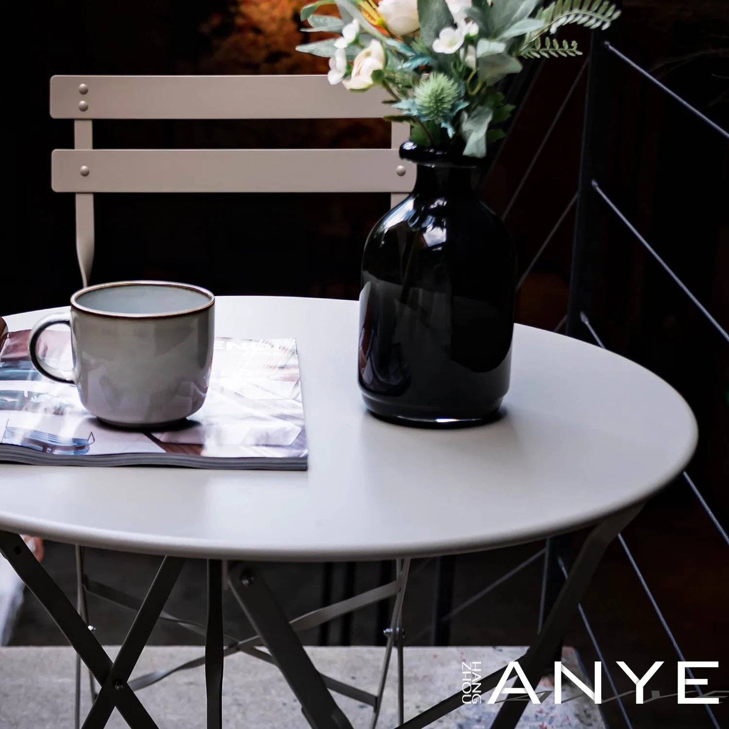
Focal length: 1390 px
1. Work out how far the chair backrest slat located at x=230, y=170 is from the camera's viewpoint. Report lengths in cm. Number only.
146.8
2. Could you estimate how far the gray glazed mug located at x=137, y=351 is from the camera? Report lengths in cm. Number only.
94.6
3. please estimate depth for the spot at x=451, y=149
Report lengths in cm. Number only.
97.1
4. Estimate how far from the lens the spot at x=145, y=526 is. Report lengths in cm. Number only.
87.8
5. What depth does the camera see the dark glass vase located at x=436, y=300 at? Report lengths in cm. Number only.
97.3
